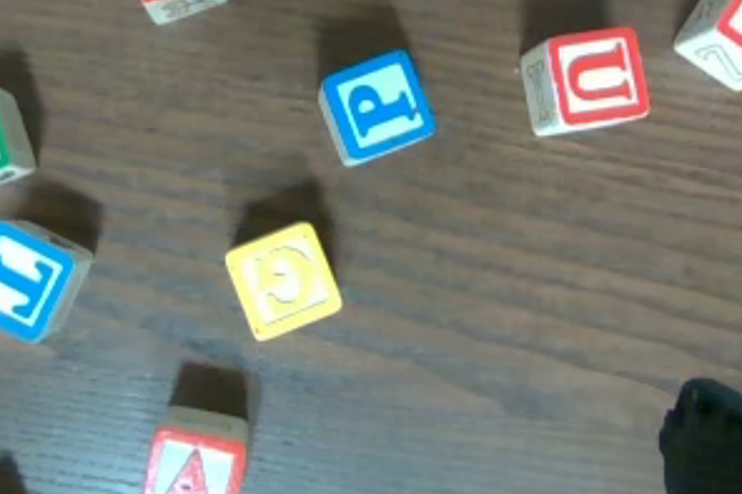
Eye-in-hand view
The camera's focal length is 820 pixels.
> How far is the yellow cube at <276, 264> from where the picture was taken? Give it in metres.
About 0.262 metres.
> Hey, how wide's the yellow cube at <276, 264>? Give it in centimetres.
3.0 centimetres, roughly.
